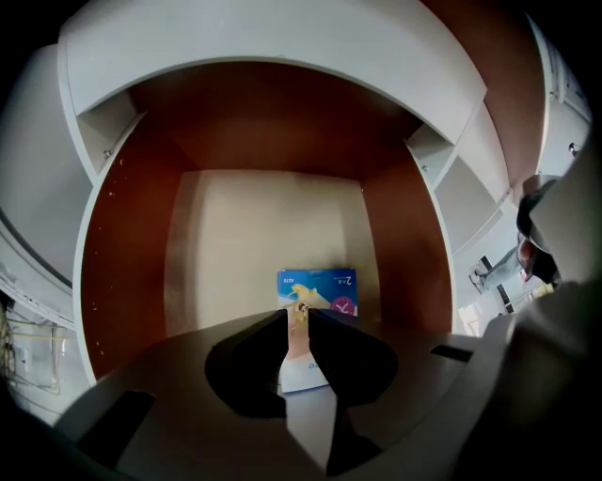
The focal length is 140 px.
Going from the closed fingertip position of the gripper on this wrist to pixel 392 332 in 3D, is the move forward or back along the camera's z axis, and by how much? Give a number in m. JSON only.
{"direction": "back", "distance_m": 0.057}

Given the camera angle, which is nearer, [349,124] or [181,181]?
[349,124]

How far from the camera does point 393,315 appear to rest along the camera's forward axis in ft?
0.492

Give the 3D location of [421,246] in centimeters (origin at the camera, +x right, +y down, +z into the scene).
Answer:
(12.4, 0.6, 11.8)

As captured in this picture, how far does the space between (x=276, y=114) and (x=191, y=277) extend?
0.605 ft

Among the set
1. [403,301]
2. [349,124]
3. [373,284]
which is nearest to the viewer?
[349,124]

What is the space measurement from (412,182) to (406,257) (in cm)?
8.3

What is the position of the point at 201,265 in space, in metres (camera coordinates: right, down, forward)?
(-0.105, 0.027, 0.134)

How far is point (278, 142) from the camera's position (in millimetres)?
135

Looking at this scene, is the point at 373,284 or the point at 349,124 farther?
the point at 373,284

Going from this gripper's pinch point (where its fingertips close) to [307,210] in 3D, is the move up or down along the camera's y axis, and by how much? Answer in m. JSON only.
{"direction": "up", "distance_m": 0.091}

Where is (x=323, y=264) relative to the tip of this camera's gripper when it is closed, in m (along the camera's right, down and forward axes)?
(0.020, -0.025, 0.054)

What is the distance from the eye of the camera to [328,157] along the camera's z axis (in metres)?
0.161

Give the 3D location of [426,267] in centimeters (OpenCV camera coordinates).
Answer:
(12.8, 2.7, 11.3)

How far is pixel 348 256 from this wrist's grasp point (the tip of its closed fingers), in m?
0.090

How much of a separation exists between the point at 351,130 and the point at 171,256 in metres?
0.241

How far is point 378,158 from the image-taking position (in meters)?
0.162

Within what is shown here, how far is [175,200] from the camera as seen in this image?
138 mm

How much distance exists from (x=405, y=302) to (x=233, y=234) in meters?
0.213

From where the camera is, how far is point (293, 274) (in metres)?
0.138

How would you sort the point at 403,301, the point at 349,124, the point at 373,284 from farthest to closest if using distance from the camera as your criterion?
1. the point at 373,284
2. the point at 403,301
3. the point at 349,124

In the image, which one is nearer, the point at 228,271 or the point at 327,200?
the point at 228,271

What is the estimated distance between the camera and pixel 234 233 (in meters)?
0.149

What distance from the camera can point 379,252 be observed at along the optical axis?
0.178m

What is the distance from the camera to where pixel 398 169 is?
13.8 cm

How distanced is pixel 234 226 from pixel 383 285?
0.201 m

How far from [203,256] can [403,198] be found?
0.756ft
